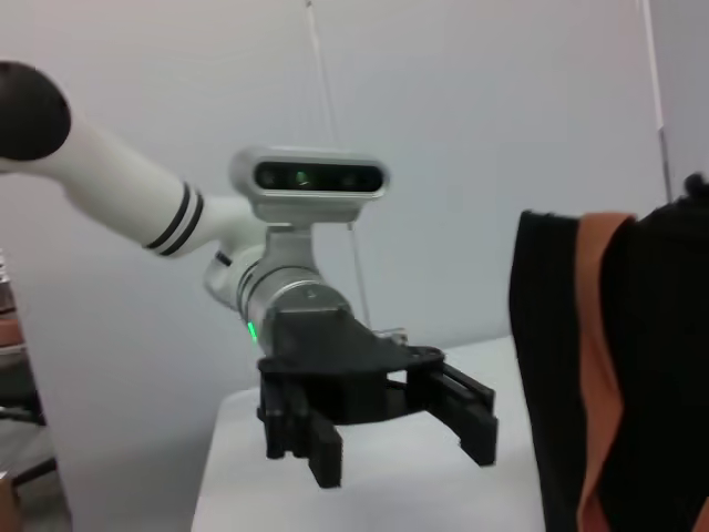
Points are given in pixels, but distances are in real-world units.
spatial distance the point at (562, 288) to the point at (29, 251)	66.2cm
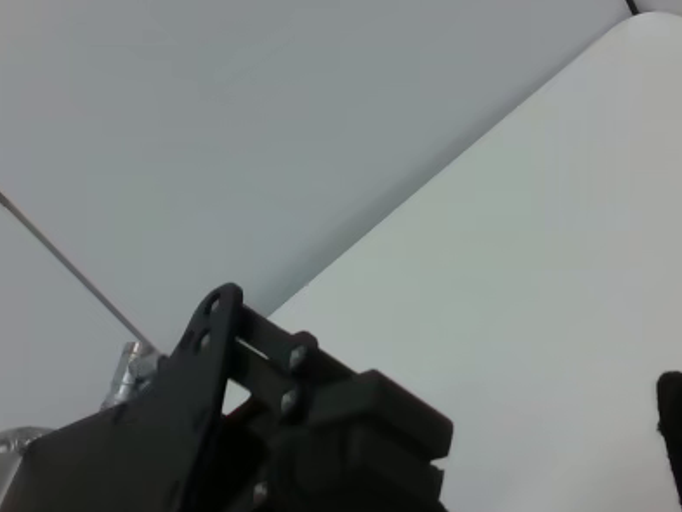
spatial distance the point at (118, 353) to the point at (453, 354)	24.3cm
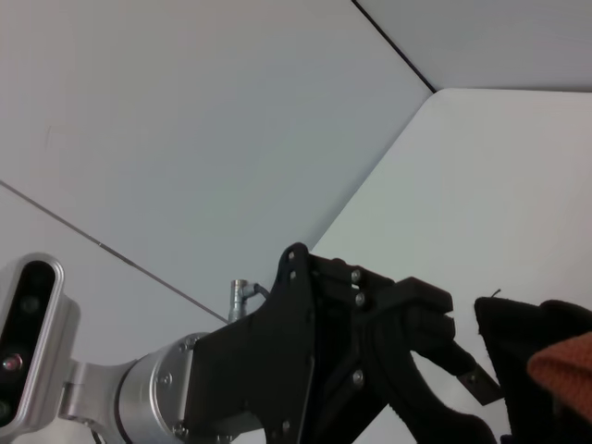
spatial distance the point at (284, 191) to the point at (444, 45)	25.0cm
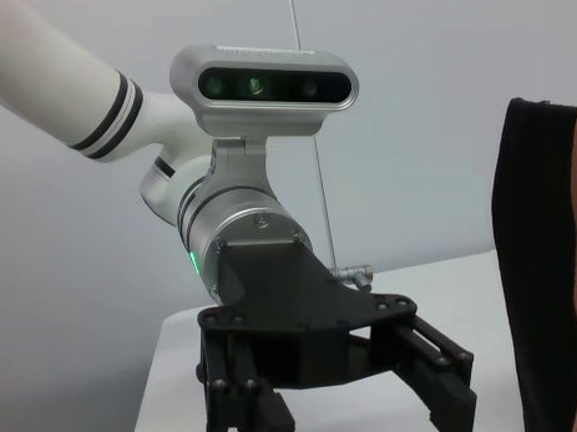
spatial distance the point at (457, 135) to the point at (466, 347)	30.5cm
